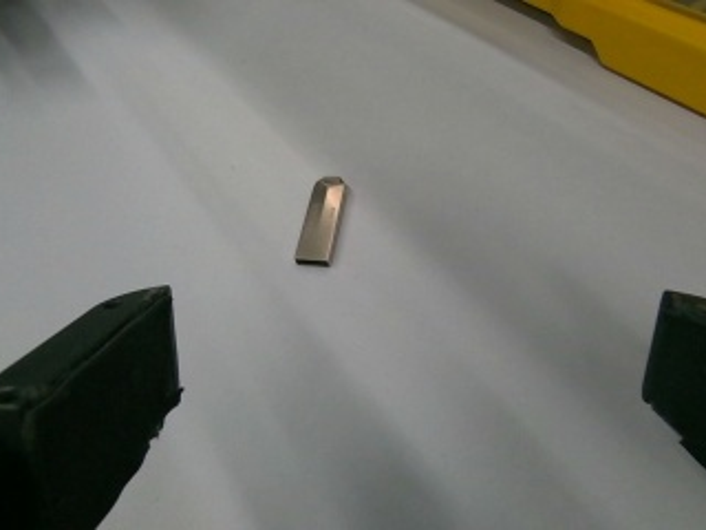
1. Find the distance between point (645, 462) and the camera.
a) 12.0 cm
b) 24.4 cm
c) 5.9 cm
a
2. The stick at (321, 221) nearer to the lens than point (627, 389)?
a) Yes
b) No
b
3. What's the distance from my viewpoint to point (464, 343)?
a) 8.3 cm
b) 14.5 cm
b
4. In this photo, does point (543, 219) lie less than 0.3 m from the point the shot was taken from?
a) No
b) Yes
b
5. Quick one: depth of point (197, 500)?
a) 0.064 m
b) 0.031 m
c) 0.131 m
c
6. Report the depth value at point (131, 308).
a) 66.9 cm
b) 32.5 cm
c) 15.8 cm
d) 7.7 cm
d
